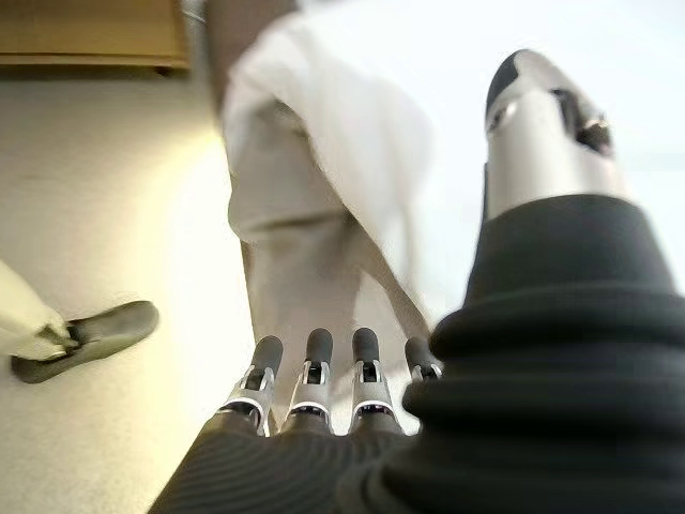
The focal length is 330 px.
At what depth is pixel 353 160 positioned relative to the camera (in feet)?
0.72

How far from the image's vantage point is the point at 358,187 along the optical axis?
222 millimetres

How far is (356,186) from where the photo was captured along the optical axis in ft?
0.73

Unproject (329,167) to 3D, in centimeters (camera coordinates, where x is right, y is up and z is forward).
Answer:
(-1.0, 6.8, 23.1)

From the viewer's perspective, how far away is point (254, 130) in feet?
0.89

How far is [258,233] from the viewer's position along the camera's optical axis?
313 mm

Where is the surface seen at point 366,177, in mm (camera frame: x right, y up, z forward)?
(15, 58, 218)

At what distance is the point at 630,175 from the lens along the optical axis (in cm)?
20.9

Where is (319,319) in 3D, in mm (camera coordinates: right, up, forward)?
(-22, -51, 302)

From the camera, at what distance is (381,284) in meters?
0.28

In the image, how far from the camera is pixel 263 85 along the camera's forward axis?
249mm

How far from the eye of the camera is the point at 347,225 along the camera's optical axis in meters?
0.30
